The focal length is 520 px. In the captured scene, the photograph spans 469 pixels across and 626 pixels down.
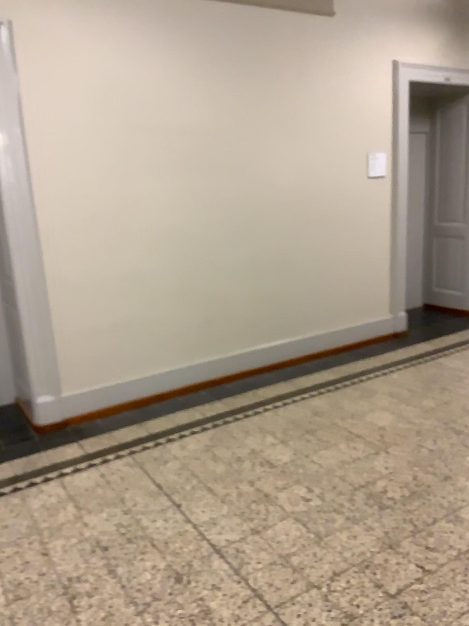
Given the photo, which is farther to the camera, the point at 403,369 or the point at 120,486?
the point at 403,369

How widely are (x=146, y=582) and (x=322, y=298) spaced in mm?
3077

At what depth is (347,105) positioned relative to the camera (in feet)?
14.7

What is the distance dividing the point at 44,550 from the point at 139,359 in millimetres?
1684

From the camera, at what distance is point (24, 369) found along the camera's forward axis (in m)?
3.71

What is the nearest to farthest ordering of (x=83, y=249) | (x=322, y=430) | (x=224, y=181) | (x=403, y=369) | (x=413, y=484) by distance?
(x=413, y=484), (x=322, y=430), (x=83, y=249), (x=224, y=181), (x=403, y=369)

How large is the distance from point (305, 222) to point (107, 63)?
1973mm

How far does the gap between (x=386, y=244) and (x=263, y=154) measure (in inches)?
63.7

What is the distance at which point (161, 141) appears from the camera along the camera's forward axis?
3652 mm

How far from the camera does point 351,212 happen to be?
4.71 meters

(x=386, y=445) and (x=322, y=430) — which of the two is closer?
(x=386, y=445)

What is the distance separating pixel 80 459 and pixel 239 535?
118cm

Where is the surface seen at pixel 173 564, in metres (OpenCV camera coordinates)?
(-0.25, 1.06, 2.16)

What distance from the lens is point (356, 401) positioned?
367cm

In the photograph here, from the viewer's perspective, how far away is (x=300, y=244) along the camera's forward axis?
4453 millimetres

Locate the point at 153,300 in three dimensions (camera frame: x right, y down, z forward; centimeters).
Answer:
(-58, -4, 382)

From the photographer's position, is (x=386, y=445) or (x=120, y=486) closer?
(x=120, y=486)

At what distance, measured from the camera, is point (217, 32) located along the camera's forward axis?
374cm

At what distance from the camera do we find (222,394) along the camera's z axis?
397 centimetres

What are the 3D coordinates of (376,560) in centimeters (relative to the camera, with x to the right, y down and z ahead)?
(58, 102, 212)

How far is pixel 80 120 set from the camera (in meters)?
3.34

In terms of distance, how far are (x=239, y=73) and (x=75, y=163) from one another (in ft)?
4.69

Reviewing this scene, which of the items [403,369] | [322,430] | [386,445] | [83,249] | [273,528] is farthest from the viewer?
[403,369]
